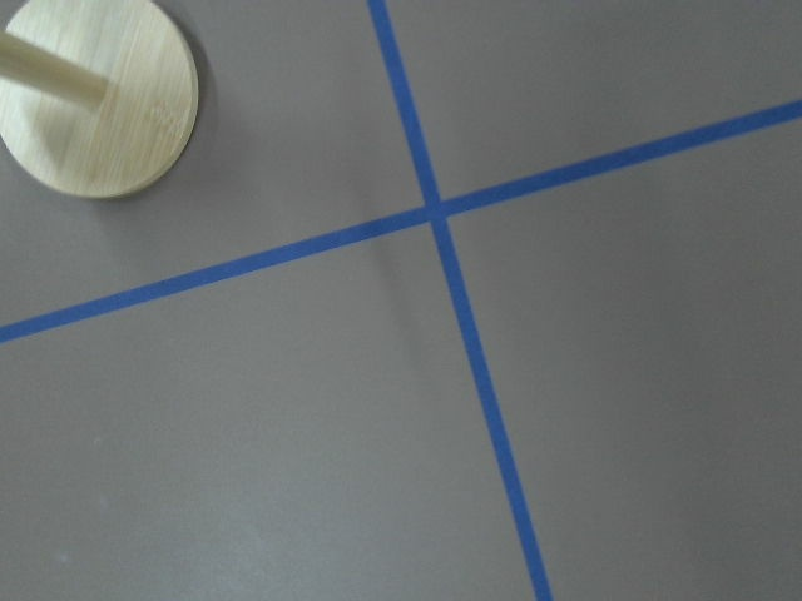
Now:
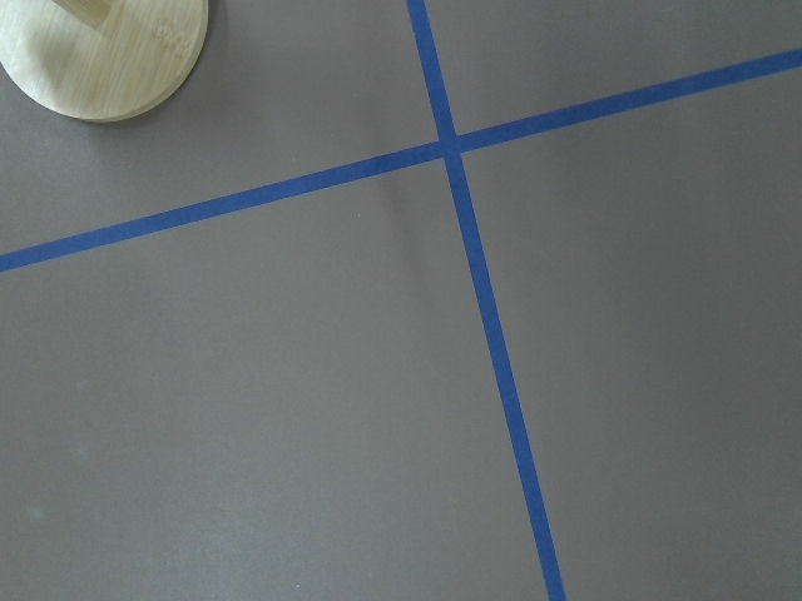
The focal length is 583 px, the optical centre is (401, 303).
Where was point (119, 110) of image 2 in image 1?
[119, 188]
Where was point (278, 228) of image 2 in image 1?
[275, 292]
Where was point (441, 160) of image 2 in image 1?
[428, 225]
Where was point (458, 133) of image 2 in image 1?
[442, 198]
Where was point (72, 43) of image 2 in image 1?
[71, 125]
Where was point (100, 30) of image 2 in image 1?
[97, 113]
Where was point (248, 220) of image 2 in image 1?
[246, 286]
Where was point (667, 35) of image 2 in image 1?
[644, 97]
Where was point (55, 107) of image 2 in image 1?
[59, 185]
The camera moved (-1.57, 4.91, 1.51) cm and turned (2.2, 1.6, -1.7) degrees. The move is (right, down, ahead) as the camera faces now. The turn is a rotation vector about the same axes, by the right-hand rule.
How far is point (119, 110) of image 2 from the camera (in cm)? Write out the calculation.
Match in image 1: (119, 188)
Lens distortion: small
Corrected for the turn = (119, 188) rotated by (-2.2, -1.6, 1.7) degrees = (104, 201)
Parallax in y = 201 − 110 = 91 px
Pixels from centre = 201 − 303 = -102 px
Depth = (focal length × move down − pixels from centre × move ahead) / parallax = (583 × 4.91 − (-102) × 1.51) / 91 = (2862.53 − (-154.02)) / 91 = 3016.55 / 91 = 33.1 cm
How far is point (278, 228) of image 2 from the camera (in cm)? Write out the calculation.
Match in image 1: (275, 292)
Lens distortion: small
Corrected for the turn = (275, 292) rotated by (-2.2, -1.6, 1.7) degrees = (258, 310)
Parallax in y = 310 − 228 = 82 px
Pixels from centre = 310 − 303 = 7 px
Depth = (focal length × move down − pixels from centre × move ahead) / parallax = (583 × 4.91 − 7 × 1.51) / 82 = (2862.53 − 10.57) / 82 = 2851.96 / 82 = 34.8 cm
